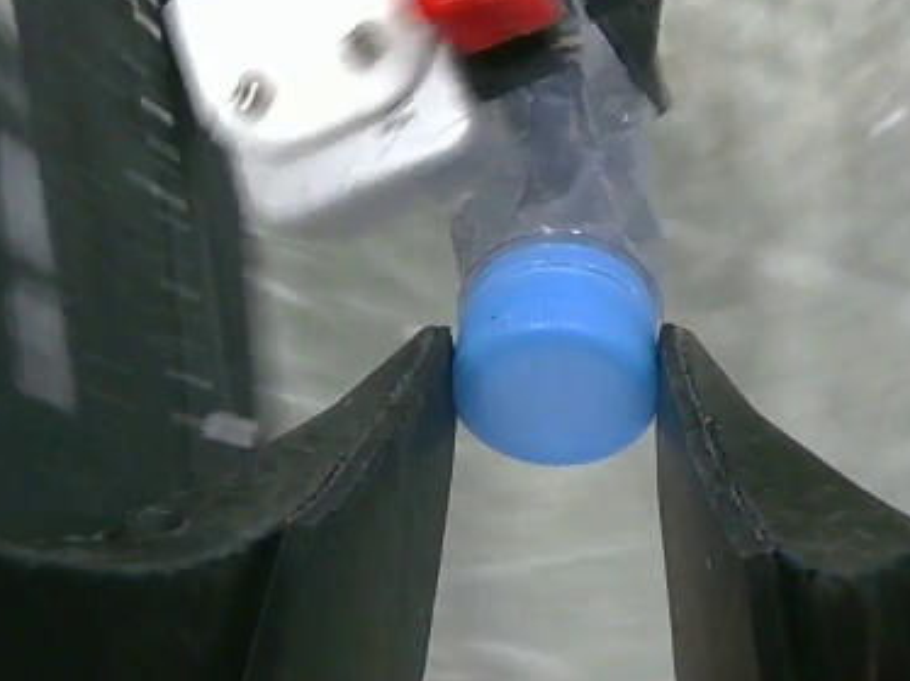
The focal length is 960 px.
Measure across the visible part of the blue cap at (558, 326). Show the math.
Actual span: about 3.4 cm
Opposite edges: (551, 464), (563, 241)
Span in pixels = sqrt((563 - 551)^2 + (464 - 241)^2) = 223 px
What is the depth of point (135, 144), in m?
0.427
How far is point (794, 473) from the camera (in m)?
0.088
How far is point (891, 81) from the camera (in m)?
0.442
